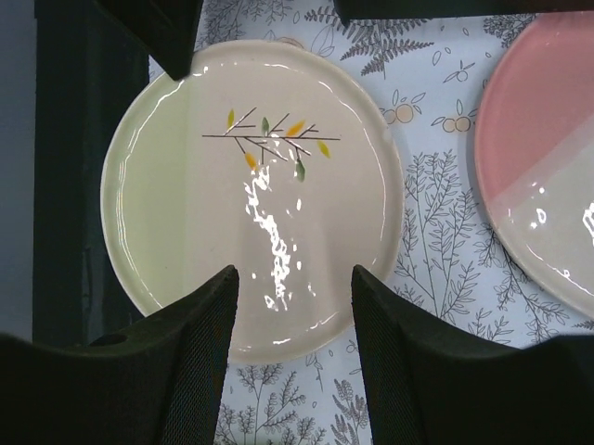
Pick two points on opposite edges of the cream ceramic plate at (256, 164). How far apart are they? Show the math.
Actual span ~ 20.5 cm
Opposite edges: (119, 127), (392, 269)
Apparent span = sqrt((392 - 119)**2 + (269 - 127)**2) = 308 px
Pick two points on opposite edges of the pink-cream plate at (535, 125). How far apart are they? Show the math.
Actual span ~ 14.9 cm
Opposite edges: (534, 20), (534, 280)
Apparent span = 280 - 20 = 260 px
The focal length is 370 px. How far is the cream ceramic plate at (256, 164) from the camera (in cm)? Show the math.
Distance = focal length * actual span / apparent span = 370 * 20.5 / 308 = 24.6 cm
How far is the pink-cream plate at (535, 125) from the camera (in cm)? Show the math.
Distance = focal length * actual span / apparent span = 370 * 14.9 / 260 = 21.2 cm
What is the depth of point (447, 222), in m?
0.226
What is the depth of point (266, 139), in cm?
24.3
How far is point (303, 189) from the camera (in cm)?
23.8
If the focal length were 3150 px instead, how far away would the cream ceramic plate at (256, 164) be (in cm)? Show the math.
Distance = focal length * actual span / apparent span = 3150 * 20.5 / 308 = 209.7 cm
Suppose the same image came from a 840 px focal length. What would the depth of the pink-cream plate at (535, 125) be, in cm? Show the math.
Distance = focal length * actual span / apparent span = 840 * 14.9 / 260 = 48.1 cm
